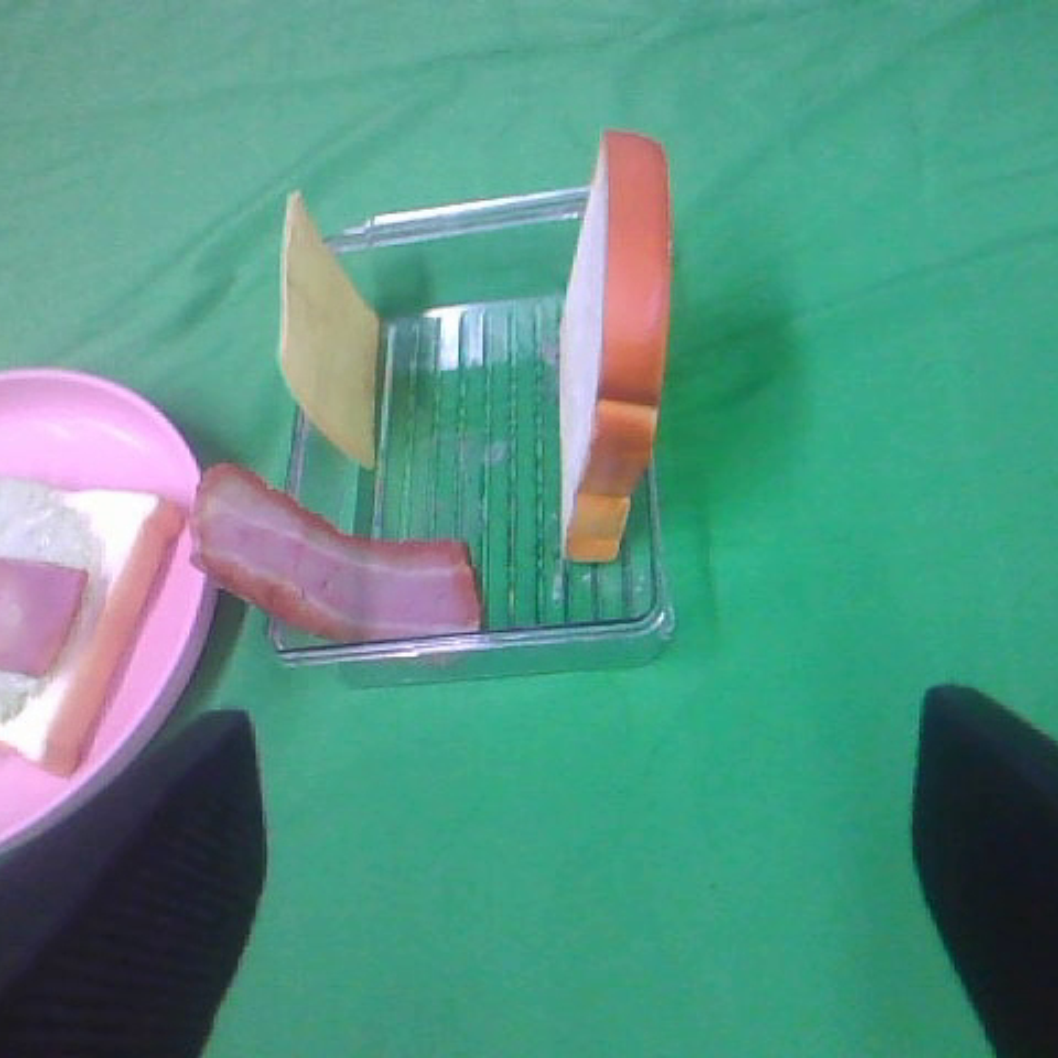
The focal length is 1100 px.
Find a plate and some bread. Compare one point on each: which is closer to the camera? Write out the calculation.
Plate: pixel (60, 428), depth ~ 47.5 cm
Bread: pixel (613, 325), depth ~ 31.4 cm
Depths: 31.4 < 47.5
Closer to the camera: bread
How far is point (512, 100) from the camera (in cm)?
54.4
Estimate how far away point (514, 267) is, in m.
0.483
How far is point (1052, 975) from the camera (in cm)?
9.2
